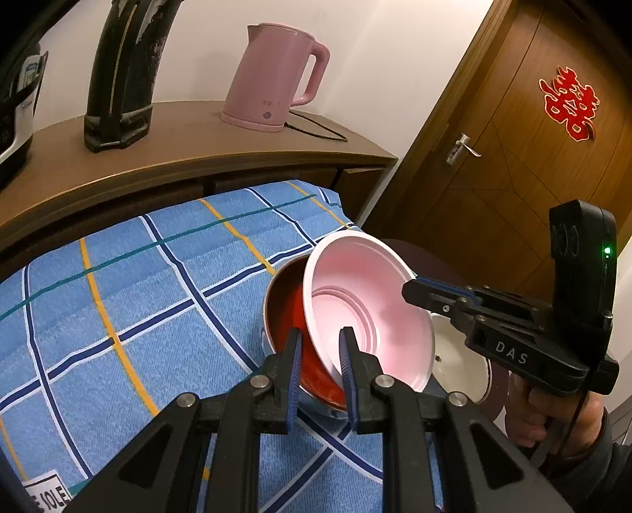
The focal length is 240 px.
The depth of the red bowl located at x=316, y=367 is 12 cm.
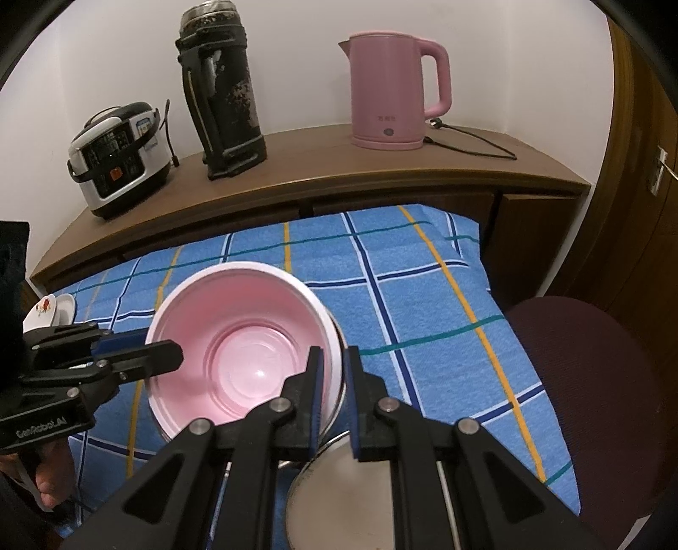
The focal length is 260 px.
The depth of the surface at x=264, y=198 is 34 cm.
